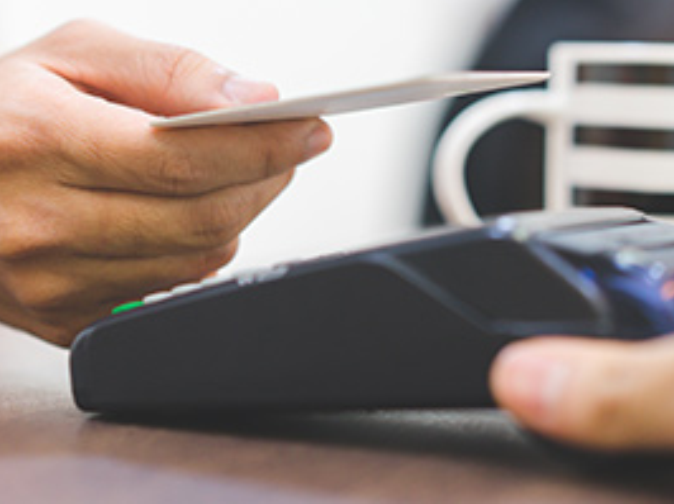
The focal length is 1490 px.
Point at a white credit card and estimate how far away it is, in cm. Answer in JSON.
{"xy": [363, 97], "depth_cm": 30.2}
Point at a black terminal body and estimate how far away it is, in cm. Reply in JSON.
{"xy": [411, 315], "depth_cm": 28.2}
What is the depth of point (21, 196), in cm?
38.6
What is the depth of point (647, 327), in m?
0.261
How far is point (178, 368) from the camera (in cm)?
31.2
